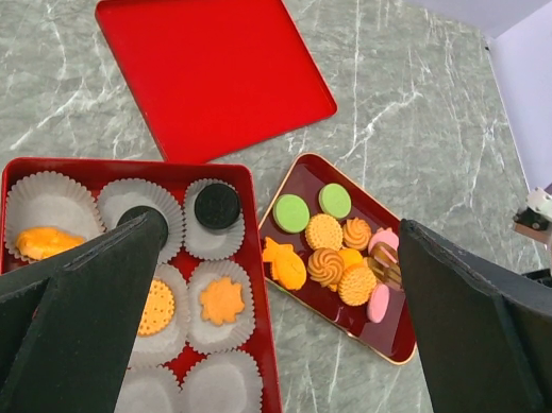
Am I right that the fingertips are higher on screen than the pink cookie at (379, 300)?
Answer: Yes
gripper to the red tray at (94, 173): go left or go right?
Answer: Left
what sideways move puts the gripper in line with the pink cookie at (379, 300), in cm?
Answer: Right 10.2 centimetres
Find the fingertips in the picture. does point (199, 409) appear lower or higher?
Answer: Lower
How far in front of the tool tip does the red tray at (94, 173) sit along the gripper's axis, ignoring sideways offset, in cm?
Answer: 14.4 centimetres
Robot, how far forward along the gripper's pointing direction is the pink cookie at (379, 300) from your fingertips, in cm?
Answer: 11.4 centimetres
